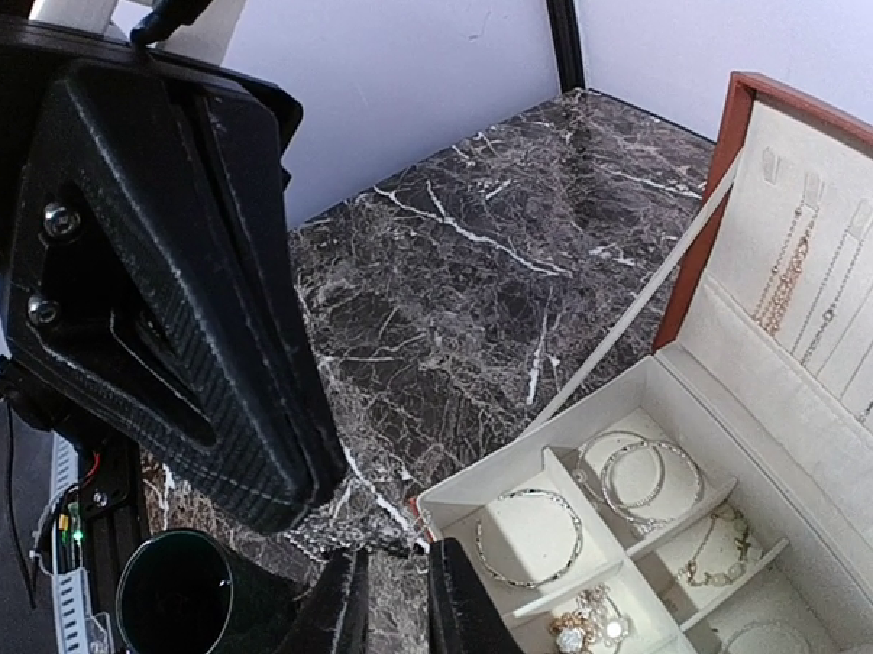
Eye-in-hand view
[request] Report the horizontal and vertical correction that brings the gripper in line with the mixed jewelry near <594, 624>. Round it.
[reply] 0.11 m to the right and 0.17 m down to line up with the mixed jewelry near <594, 624>.
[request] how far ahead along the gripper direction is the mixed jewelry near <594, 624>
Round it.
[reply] 0.06 m from the fingertips.
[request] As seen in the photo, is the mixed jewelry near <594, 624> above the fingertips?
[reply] No.
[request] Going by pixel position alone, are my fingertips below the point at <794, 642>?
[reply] No.
